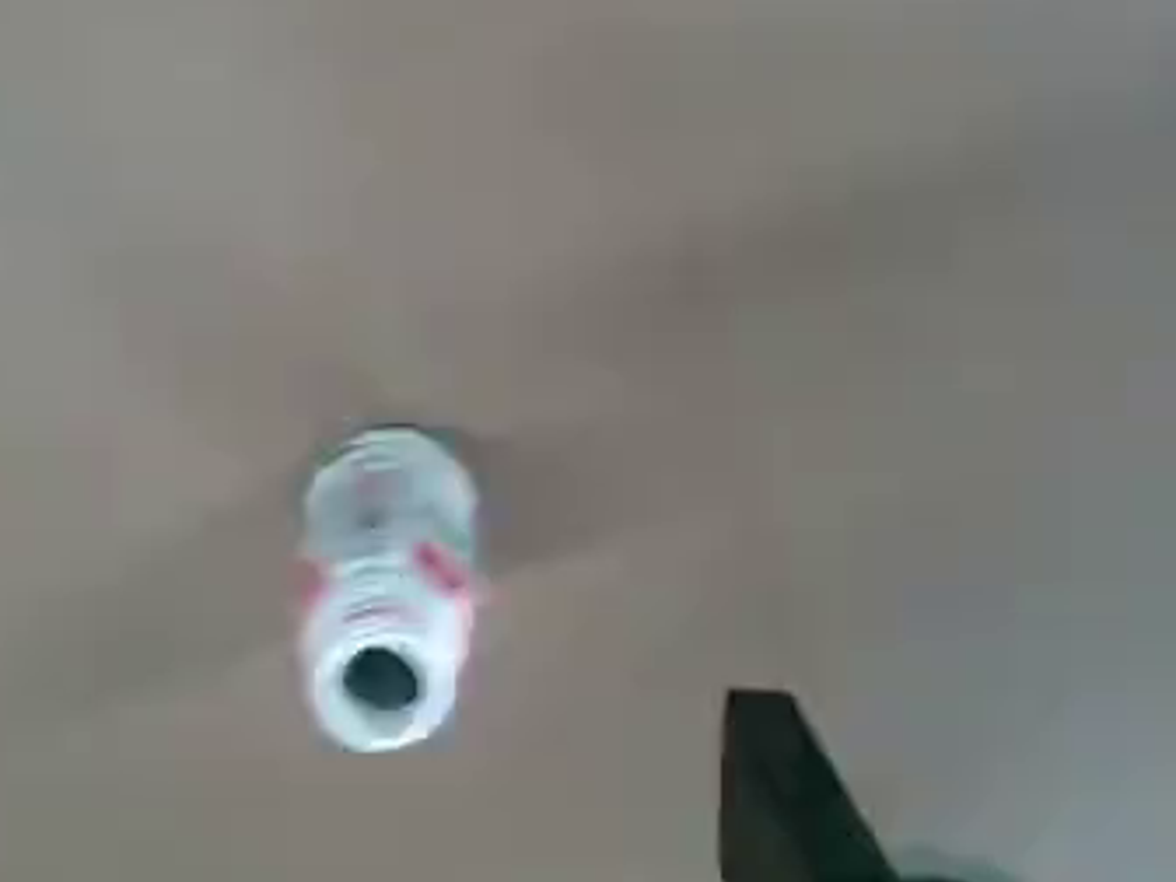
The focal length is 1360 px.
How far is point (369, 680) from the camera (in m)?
0.43
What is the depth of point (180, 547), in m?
0.59
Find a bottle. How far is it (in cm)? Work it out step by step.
Pixel: (390, 589)
Edges: (309, 589), (477, 589)
Size in pixels = 477 - 309 = 168 px
Physical size ~ 5.7 cm
Distance from the camera = focal length * physical size / size in pixels = 1360 * 5.7 / 168 = 46.1 cm
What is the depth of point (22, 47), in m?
0.57
